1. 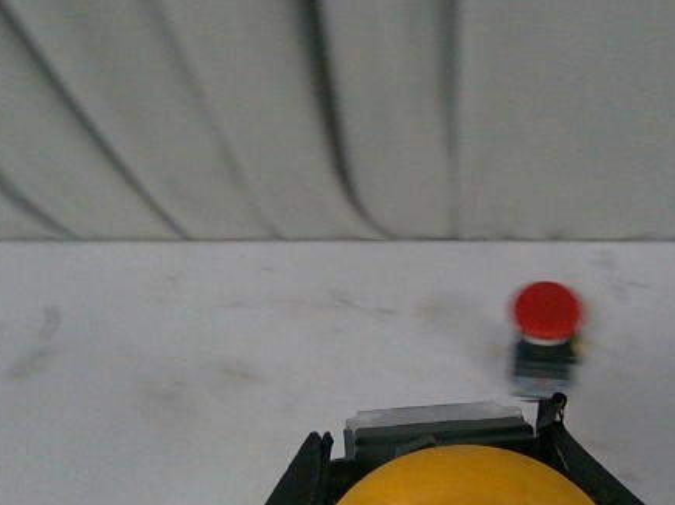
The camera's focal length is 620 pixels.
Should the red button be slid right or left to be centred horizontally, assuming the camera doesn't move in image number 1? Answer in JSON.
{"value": "left"}
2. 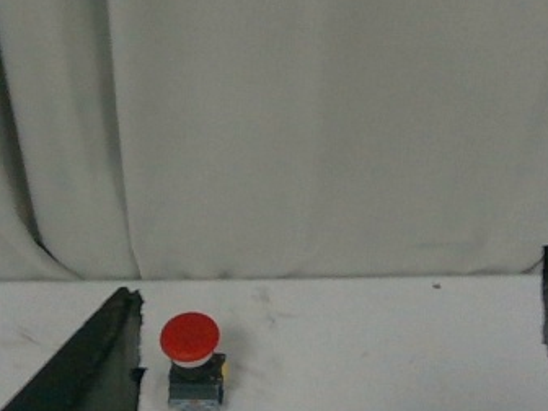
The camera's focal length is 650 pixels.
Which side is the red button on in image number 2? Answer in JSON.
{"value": "left"}
